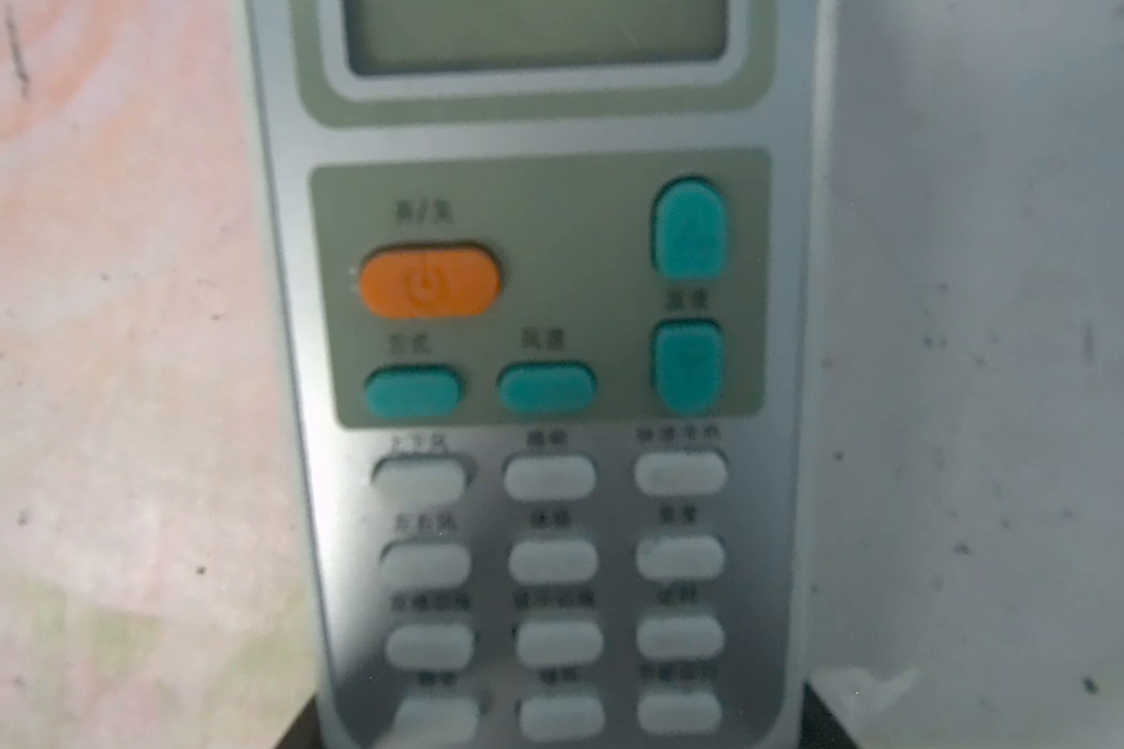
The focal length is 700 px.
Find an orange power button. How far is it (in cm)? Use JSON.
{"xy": [423, 281], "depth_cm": 6.6}
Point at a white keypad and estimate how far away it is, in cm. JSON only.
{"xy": [547, 561], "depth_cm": 7.2}
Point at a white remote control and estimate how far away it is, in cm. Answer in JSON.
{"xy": [615, 329], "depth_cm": 6.8}
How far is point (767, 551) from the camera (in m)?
0.072
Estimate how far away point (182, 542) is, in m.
0.093
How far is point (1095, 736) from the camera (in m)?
0.097
